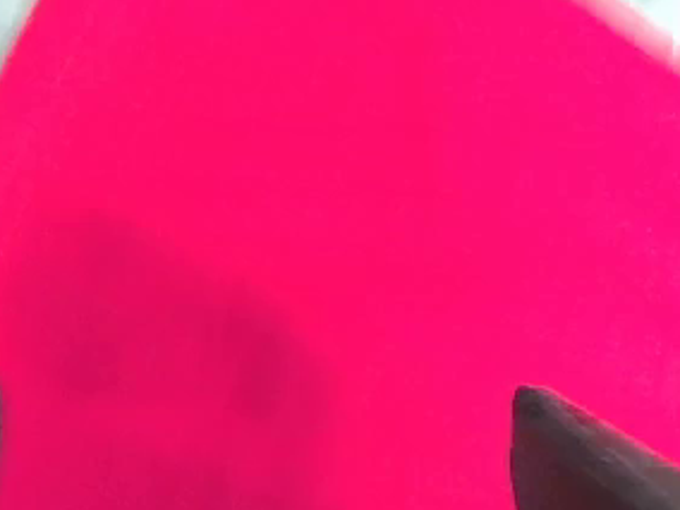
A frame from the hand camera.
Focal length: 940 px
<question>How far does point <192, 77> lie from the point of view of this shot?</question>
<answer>0.261 m.</answer>
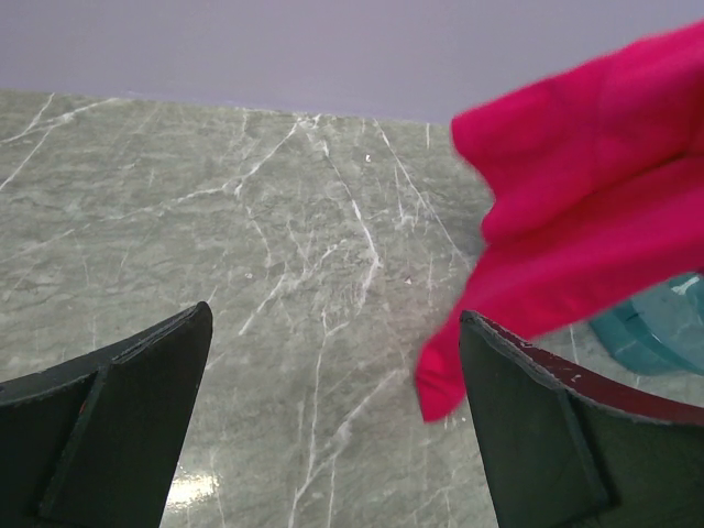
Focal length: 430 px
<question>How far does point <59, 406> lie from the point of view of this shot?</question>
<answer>0.073 m.</answer>
